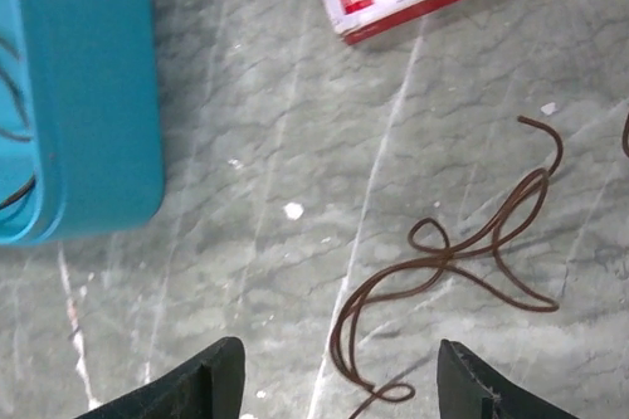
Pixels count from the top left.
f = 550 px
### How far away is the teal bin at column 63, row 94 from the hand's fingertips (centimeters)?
Around 12.2 cm

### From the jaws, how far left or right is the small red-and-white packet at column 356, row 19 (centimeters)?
Right: 0.4 cm

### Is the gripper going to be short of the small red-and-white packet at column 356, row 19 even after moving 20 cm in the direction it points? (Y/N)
N

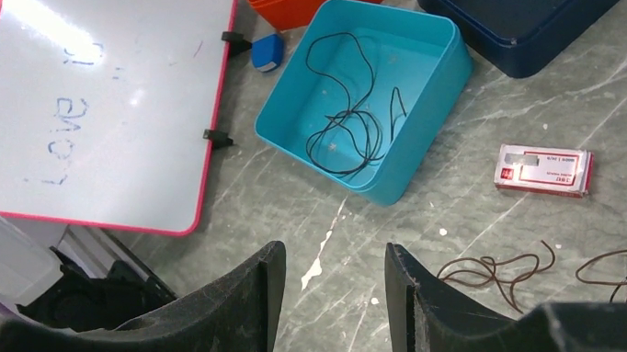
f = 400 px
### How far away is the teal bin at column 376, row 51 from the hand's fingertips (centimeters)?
Around 37.9 cm

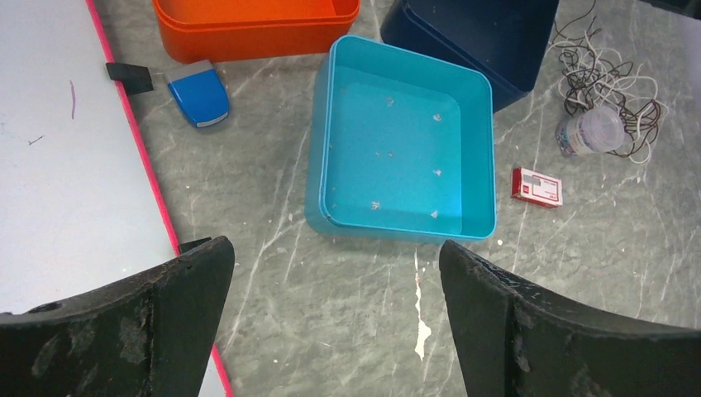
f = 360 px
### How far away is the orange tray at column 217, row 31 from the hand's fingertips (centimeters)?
Around 24.4 cm

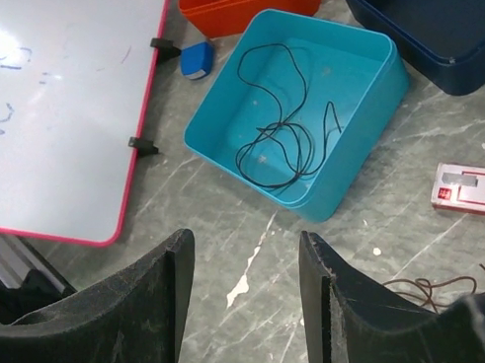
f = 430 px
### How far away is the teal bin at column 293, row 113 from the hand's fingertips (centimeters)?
Around 34.9 cm

